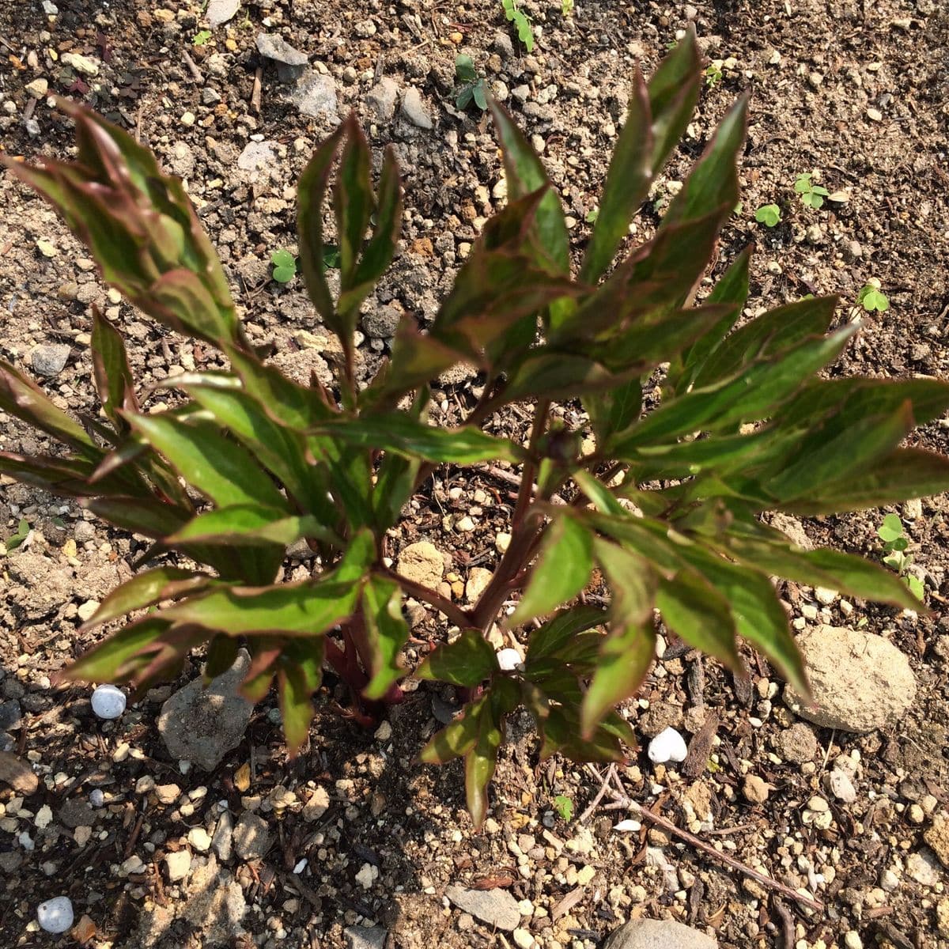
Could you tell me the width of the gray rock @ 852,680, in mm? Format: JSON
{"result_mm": 44}
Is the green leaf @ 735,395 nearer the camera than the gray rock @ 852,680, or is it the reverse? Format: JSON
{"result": "green leaf"}
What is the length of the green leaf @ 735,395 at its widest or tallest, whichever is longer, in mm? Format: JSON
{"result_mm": 77}
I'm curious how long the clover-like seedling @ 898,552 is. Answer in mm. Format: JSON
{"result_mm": 37}
